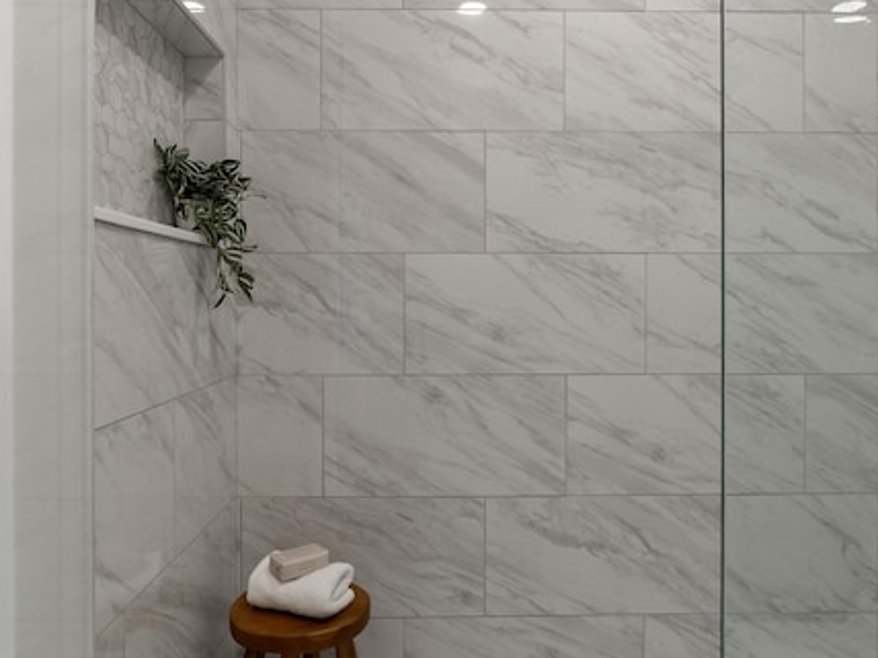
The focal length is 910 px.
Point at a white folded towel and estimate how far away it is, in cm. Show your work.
Location: (302, 591)
Edges: (247, 591), (353, 593)
Span in the image = √((353 - 247)² + (593 - 591)²) = 106 px
Actual span ≈ 21.8 cm
Depth = focal length × actual span / span in the image = 910 × 21.8 / 106 = 187.2 cm
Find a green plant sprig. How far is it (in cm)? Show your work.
Location: (212, 212)
Edges: (175, 144), (251, 298)
Span in the image = √((251 - 175)² + (298 - 144)²) = 172 px
Actual span ≈ 35.7 cm
Depth = focal length × actual span / span in the image = 910 × 35.7 / 172 = 188.9 cm
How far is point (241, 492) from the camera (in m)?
2.172
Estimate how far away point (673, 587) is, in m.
2.170
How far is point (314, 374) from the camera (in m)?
2.167
